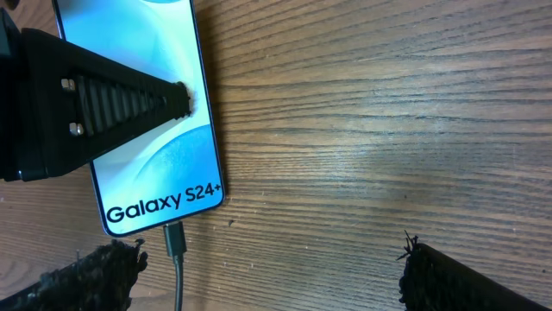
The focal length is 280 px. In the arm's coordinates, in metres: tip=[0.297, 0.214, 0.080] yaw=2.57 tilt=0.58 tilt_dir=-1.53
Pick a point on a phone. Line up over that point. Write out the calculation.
Phone: pixel (158, 176)
Going straight down, the gripper lands at: (324, 213)
Error right in the image: about -0.095 m
Error up in the image: about 0.024 m
Image right, in the arm's axes = (cos(yaw), sin(yaw)) = (cos(2.57), sin(2.57)) = (-0.841, 0.541)
Image up, in the arm's axes = (-sin(yaw), cos(yaw)) = (-0.541, -0.841)
Move = error right * image right + error up * image up = -0.095 * (-0.841, 0.541) + 0.024 * (-0.541, -0.841) = (0.067, -0.072) m
Goal = tip + move = (0.297, 0.214) + (0.067, -0.072) = (0.364, 0.142) m
Length of the move = sqrt(0.067^2 + (-0.072)^2) = 0.098 m
Lined up before the move (within 0.02 m)? 0.098 >= 0.02, so no
